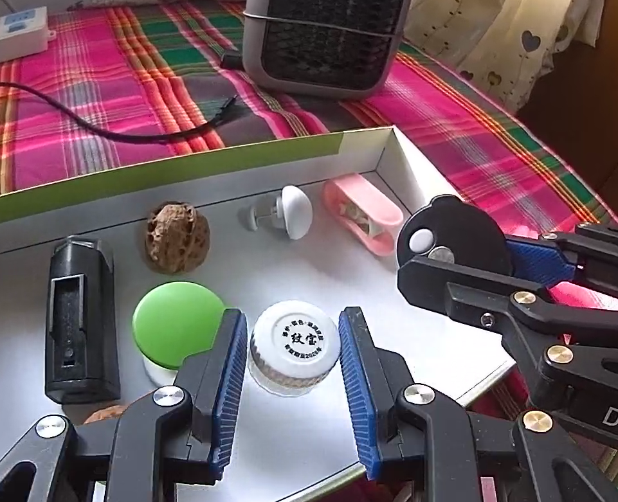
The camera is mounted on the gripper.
Prompt: Depth reading at the surface at (265, 217)?
Response: 201mm.

Prompt: Depth-wise, the surface at (90, 99) or the surface at (93, 37): which comes first?
Response: The surface at (90, 99).

Prompt: What's the range from the camera to the surface at (571, 390)?
Response: 75mm.

Prompt: Please tell me the depth of the surface at (278, 107) as seen from the camera.
Response: 276mm.

Prompt: In terms of distance to the camera, which is greater: the surface at (352, 110) or the surface at (420, 439)?
Response: The surface at (352, 110).

